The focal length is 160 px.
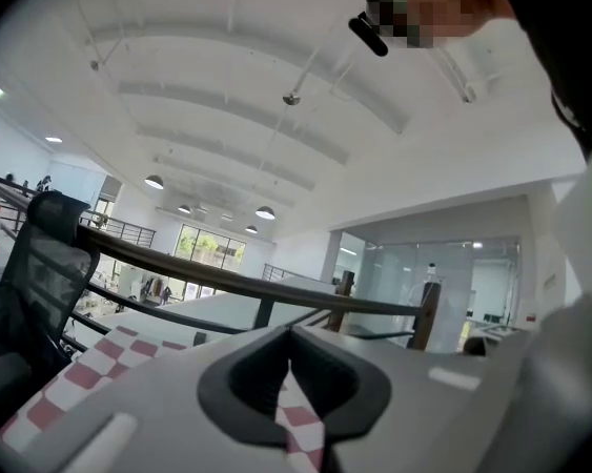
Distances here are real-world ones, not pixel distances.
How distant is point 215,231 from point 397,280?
571.1 cm

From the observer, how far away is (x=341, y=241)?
4172 millimetres

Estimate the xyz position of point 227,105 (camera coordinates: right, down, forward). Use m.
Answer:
(-1.232, -2.508, 2.392)

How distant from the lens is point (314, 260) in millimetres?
3842

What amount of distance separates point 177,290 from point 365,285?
6070 mm

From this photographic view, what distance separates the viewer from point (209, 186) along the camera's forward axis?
15.205ft

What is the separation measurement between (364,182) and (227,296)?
2.854m

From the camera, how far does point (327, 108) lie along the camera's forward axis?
2.288m

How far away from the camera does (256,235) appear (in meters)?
5.628

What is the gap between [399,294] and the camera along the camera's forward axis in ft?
11.114

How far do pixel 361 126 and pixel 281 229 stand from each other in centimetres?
398.9

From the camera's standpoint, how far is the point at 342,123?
2.505 metres

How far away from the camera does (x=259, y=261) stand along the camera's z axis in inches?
206.70

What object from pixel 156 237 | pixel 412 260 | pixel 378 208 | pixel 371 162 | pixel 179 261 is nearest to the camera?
pixel 179 261

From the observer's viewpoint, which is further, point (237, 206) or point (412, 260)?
point (237, 206)

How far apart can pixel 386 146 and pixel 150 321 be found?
13.728 feet

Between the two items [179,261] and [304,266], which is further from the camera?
[304,266]

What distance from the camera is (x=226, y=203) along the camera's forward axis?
17.218 ft

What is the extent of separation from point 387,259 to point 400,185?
2.669m

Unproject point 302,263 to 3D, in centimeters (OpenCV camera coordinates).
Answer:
(18.0, 74.2, 434.1)

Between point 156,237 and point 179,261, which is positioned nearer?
point 179,261

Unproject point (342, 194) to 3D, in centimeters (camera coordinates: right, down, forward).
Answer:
(97.8, -88.1, 327.9)

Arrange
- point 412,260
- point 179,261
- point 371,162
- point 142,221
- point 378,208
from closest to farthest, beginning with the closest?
point 179,261
point 378,208
point 371,162
point 412,260
point 142,221
